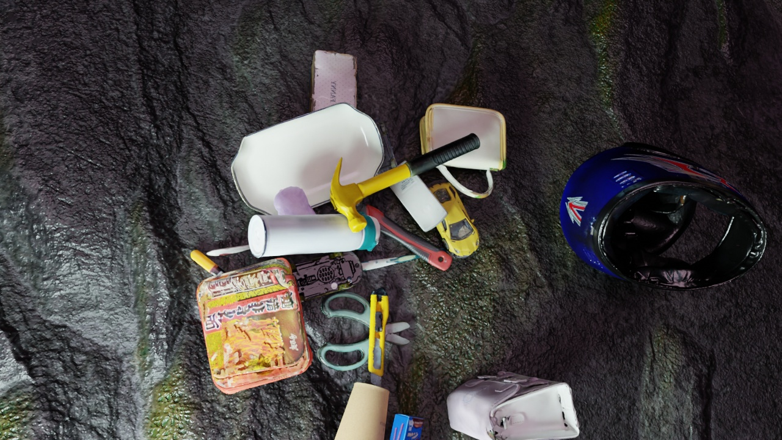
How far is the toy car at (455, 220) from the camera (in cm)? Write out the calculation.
Opposite edges: (433, 184), (470, 255)
Actual span parallel to the image plane ≈ 14.9 cm
Span in the image = sqrt((470 - 433)^2 + (255 - 184)^2) = 80 px
Focal length ≈ 560 px
Depth = focal length * actual span / span in the image = 560 * 14.9 / 80 = 104.3 cm
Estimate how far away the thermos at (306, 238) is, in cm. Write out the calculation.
Opposite edges: (247, 235), (380, 233)
Actual span parallel to the image plane ≈ 22.2 cm
Span in the image = sqrt((380 - 247)^2 + (235 - 233)^2) = 133 px
Depth = focal length * actual span / span in the image = 560 * 22.2 / 133 = 93.5 cm
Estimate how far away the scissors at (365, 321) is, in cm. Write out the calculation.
Opposite edges: (324, 344), (407, 344)
Actual span parallel to the image plane ≈ 14.6 cm
Span in the image = 407 - 324 = 83 px
Depth = focal length * actual span / span in the image = 560 * 14.6 / 83 = 98.5 cm
